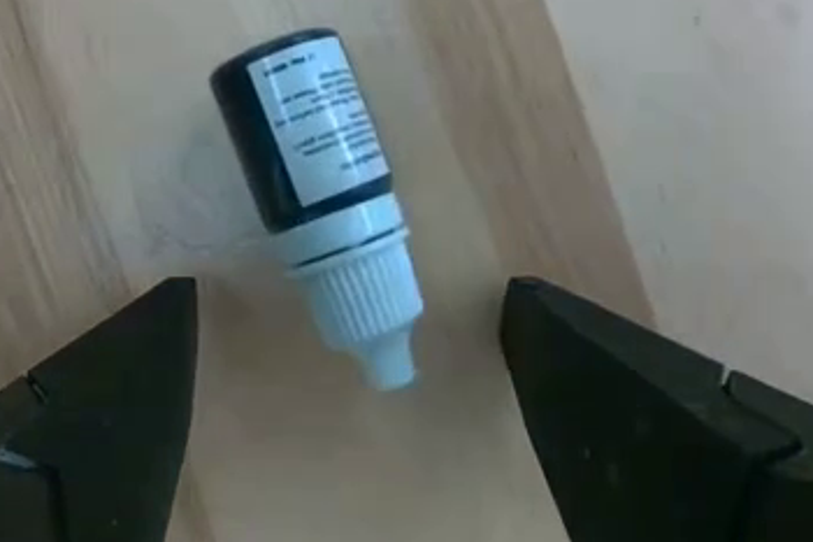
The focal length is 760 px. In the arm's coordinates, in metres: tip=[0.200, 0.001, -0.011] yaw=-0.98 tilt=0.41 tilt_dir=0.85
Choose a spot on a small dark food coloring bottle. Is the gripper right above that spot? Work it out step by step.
Small dark food coloring bottle: at (293, 110)
Where the gripper would land: (371, 319)
Offset right in the picture ≈ -0.010 m
Offset up in the picture ≈ 0.028 m
Picture right, in the arm's axes = (cos(yaw), sin(yaw)) = (cos(-0.98), sin(-0.98)) = (0.557, -0.830)
Picture up, in the arm's axes = (-sin(yaw), cos(yaw)) = (0.830, 0.557)
Move = offset right · picture right + offset up · picture up = -0.010 · (0.557, -0.830) + 0.028 · (0.830, 0.557) = (0.018, 0.024) m
New position = tip + move = (0.200, 0.001) + (0.018, 0.024) = (0.218, 0.025) m
Distance to move = √(0.018² + 0.024²) = 0.030 m
Lined up (within 0.02 m)? 0.030 ≥ 0.02, so no
